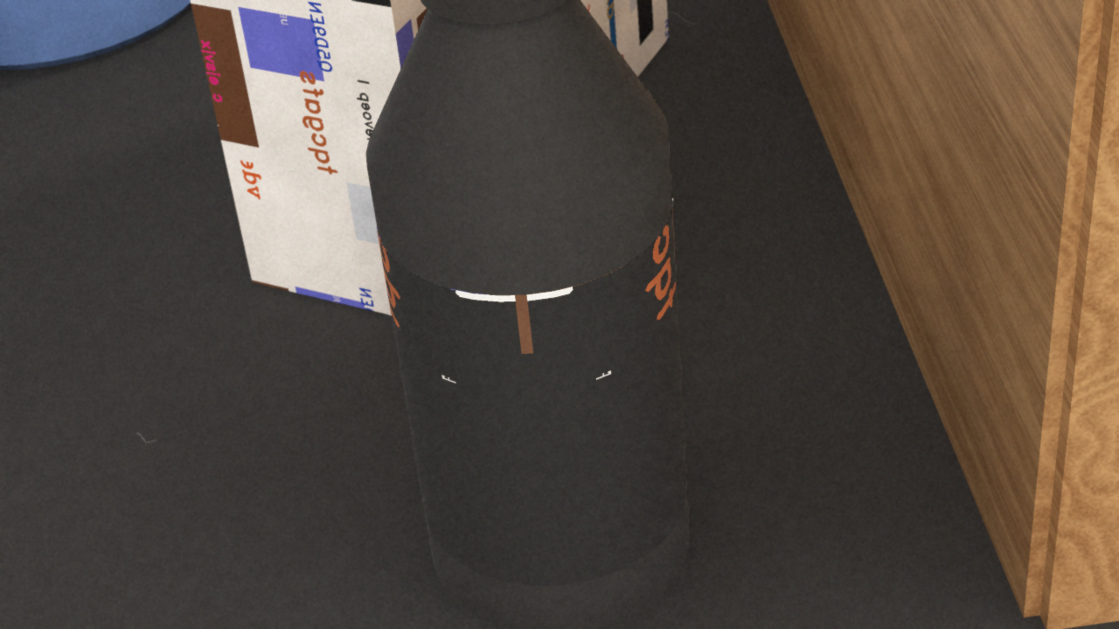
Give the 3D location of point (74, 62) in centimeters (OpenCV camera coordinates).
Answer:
(-15.8, -8.2, 63.2)

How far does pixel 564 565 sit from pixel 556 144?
9.9cm

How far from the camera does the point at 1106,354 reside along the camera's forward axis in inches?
14.28

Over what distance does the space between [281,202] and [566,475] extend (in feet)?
0.48

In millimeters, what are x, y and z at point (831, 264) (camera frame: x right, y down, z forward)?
(72, -13, 514)

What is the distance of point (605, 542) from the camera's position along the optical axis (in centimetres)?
40.4

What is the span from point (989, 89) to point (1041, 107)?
33 mm

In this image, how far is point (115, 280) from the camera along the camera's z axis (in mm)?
534

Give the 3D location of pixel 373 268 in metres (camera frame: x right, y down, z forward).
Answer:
(-0.048, -0.012, 0.503)

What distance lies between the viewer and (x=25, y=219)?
561 millimetres

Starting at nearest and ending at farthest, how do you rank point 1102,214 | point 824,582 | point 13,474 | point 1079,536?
point 1102,214, point 1079,536, point 824,582, point 13,474

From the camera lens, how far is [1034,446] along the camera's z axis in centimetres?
38.5

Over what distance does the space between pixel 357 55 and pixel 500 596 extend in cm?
13.5

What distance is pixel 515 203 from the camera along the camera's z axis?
1.152ft

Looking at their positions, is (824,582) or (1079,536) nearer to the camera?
(1079,536)

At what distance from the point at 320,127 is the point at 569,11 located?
0.14 meters

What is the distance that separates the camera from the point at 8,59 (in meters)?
0.62

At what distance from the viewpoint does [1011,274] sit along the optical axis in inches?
15.17

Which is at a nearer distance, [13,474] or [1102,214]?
[1102,214]

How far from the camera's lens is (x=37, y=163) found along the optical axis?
585 mm

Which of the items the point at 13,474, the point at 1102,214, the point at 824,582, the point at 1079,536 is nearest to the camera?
the point at 1102,214

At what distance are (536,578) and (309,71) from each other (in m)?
0.14
